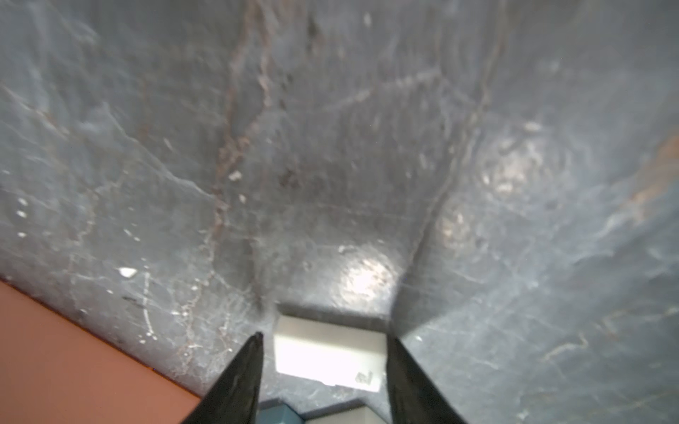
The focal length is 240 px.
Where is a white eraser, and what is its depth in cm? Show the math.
Location: (338, 355)
Endpoints: (324, 383), (334, 324)
Span in pixels = √((334 - 324)² + (383 - 324)²) = 60 px
Actual span ≈ 2.5 cm
Distance = focal length · actual span / span in pixels = 240 · 2.5 / 60 = 10.0 cm
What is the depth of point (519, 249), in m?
0.07
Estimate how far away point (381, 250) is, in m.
0.08
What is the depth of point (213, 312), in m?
0.11
